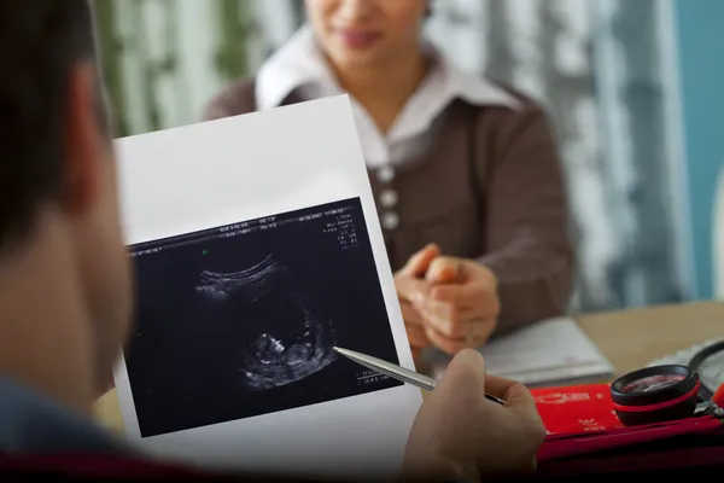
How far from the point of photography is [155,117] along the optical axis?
2178mm

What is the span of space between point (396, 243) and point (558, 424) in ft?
2.26

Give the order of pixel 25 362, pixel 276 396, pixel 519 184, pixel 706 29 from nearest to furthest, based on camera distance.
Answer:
1. pixel 25 362
2. pixel 276 396
3. pixel 519 184
4. pixel 706 29

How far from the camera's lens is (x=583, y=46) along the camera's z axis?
217 cm

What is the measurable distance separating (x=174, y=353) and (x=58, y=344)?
13.2 inches

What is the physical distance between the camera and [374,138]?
1421mm

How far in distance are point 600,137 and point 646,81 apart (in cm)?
16

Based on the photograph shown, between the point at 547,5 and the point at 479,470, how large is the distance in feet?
5.96

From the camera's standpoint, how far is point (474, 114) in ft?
4.80

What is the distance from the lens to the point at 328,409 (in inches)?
27.2

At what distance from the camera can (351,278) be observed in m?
0.70

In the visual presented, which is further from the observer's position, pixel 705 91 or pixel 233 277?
pixel 705 91

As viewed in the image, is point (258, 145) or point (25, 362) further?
point (258, 145)

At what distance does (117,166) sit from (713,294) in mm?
1961

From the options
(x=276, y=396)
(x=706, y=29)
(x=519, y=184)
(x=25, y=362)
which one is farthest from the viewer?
(x=706, y=29)

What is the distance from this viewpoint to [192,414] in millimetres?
677

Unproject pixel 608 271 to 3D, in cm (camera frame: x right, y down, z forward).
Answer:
(60, 7, 225)

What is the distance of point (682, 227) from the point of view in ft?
7.34

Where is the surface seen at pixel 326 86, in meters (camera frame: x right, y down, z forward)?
(-0.05, -0.24, 1.43)

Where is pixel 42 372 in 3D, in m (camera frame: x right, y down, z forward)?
(-0.12, 0.05, 0.35)

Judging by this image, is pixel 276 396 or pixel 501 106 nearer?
pixel 276 396

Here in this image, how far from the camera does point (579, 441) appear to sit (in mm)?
573

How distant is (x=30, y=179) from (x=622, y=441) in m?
0.39
